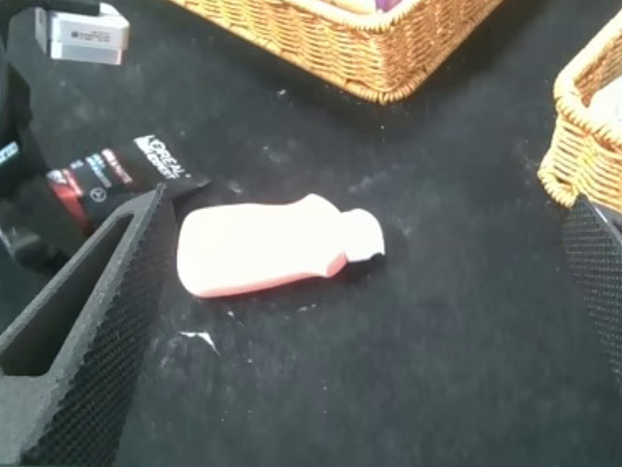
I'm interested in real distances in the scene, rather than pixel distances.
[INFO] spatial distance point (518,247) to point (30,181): 268 mm.
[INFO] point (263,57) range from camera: 429 mm.
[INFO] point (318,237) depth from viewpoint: 297 mm.
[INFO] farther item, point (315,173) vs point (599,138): Point (315,173).
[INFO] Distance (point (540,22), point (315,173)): 197 mm.
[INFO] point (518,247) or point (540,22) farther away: Point (540,22).
